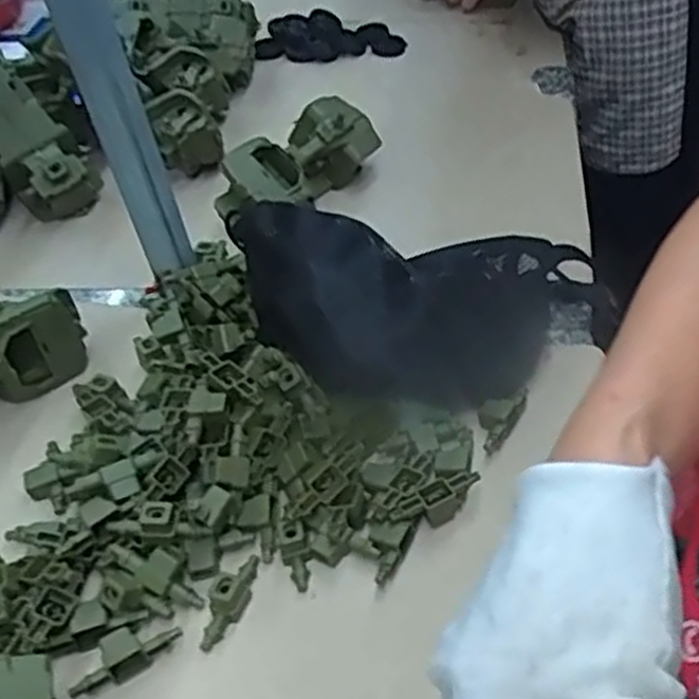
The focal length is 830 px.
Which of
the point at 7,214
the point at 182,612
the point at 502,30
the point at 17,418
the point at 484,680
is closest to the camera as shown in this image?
the point at 484,680

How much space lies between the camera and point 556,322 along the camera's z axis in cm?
70.5

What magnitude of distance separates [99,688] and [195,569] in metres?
0.088

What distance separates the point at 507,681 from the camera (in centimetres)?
22.8

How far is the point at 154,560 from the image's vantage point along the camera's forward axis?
1.811 feet

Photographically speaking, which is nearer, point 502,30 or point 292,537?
point 292,537

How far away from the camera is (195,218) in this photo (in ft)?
3.150

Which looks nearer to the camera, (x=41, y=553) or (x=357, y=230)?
(x=41, y=553)

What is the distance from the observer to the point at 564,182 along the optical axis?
3.221 ft

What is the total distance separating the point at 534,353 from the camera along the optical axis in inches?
27.50

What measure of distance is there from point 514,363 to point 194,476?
27.3cm

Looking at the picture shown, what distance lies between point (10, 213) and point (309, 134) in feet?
1.033

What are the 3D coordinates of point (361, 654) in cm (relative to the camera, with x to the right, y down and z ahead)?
(0.8, 19.2, 52.4)

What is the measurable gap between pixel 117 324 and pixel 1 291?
0.150 m

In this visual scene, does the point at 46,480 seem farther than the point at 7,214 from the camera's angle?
No

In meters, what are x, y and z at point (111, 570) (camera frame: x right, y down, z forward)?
(-0.151, 0.143, 0.560)

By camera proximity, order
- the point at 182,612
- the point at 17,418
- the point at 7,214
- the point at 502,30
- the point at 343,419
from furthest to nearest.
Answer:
1. the point at 502,30
2. the point at 7,214
3. the point at 17,418
4. the point at 343,419
5. the point at 182,612

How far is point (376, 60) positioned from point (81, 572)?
0.752m

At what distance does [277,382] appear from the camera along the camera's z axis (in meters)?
0.619

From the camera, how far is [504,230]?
3.176 ft

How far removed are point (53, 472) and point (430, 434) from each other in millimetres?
270

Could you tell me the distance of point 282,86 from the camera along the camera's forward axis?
106.8 cm

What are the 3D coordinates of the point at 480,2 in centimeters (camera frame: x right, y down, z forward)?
(18.6, -48.3, 116.8)
